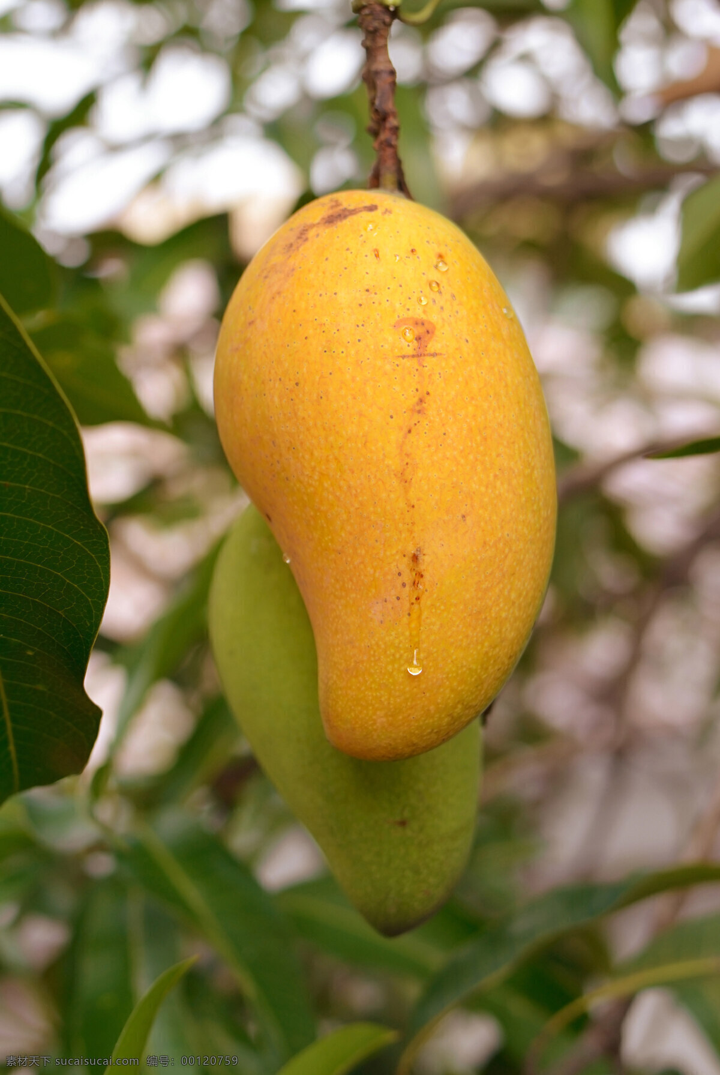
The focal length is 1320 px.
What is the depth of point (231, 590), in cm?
32.9
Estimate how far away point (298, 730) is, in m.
0.314
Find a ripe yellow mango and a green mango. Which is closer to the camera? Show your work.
Ripe yellow mango: at (391, 461), depth ≈ 26.6 cm
Green mango: at (315, 777), depth ≈ 31.5 cm
Depths: 26.6 < 31.5
Closer: ripe yellow mango
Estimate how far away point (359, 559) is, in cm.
27.0
